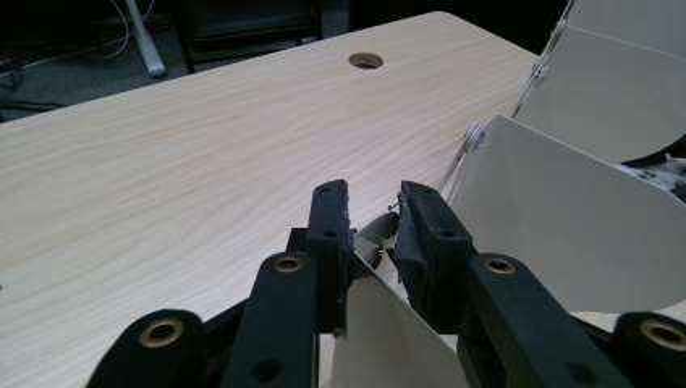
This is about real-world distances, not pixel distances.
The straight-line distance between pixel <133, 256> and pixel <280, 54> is 34cm.
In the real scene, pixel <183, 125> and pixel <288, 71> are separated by 16cm, point to point.
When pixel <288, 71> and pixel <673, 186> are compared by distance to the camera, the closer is pixel <673, 186>.
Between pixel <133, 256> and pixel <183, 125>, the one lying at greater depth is pixel <183, 125>.
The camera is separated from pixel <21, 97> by 141cm.
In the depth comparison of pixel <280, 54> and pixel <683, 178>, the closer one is pixel <683, 178>.
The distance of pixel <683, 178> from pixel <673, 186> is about 1cm.
